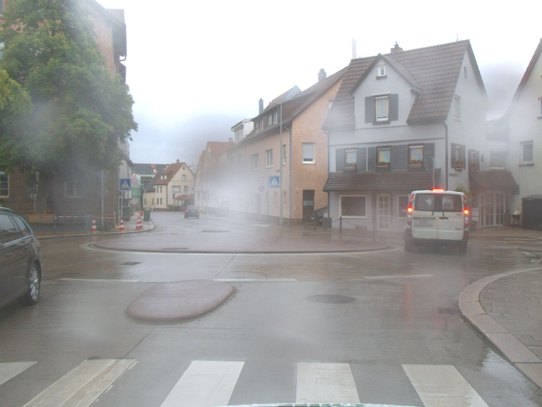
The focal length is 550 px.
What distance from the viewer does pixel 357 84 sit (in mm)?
30184

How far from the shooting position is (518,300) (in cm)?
821

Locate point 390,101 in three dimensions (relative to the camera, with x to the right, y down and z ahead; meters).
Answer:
(6.39, -5.23, 29.13)

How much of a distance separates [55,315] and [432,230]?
11.2m

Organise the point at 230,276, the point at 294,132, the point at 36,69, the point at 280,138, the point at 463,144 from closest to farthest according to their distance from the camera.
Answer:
the point at 230,276, the point at 36,69, the point at 463,144, the point at 294,132, the point at 280,138

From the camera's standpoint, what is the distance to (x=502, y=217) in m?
33.5

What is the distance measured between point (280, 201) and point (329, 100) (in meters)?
8.09

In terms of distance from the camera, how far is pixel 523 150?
9.36 metres

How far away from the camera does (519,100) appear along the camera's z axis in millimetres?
9312

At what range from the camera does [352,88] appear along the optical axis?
32514mm

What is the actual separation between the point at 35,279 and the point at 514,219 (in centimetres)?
3040

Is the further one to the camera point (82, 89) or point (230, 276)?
point (82, 89)

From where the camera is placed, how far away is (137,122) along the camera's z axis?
3195 centimetres

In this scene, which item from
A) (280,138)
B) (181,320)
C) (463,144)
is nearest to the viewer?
(181,320)

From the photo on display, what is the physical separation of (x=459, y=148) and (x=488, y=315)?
929 inches

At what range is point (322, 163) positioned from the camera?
3880cm

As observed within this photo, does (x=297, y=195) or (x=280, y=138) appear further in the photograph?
(x=280, y=138)

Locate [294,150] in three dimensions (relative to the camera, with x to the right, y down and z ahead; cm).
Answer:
(169, -356, 3832)

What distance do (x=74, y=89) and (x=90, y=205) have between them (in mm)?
7224

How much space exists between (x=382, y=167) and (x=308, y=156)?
999cm

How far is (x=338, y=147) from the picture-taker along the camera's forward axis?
3135 cm

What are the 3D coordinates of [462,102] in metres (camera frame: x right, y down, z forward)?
(10.40, -5.21, 29.21)

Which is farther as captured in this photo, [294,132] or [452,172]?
[294,132]
